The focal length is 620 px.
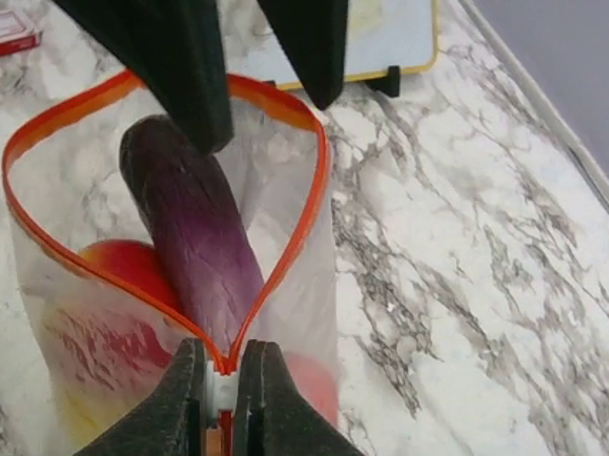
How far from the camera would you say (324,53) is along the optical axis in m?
0.193

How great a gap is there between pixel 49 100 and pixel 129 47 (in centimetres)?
38.2

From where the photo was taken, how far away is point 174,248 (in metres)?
0.202

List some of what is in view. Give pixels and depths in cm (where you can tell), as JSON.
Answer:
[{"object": "red fruit", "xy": [130, 271]}, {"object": "purple eggplant", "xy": [201, 235], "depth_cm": 20.5}]

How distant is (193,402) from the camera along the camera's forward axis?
0.324ft

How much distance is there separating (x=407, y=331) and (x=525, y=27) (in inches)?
19.22

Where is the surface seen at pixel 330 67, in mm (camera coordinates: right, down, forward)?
(7, -49, 194)

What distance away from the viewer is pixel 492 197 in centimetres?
62.1

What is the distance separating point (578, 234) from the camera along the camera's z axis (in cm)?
63.1

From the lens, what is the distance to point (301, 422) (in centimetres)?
9.0

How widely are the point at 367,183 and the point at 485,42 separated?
1.078ft

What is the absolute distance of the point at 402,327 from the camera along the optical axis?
49.2 cm

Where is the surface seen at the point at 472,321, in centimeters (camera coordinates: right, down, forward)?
(13.9, 7.8, 51.9)

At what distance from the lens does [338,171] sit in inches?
22.48

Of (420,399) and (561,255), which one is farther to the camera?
(561,255)

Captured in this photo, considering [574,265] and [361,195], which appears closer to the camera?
[361,195]

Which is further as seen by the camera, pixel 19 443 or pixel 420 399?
pixel 420 399

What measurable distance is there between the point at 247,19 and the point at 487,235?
0.291 m
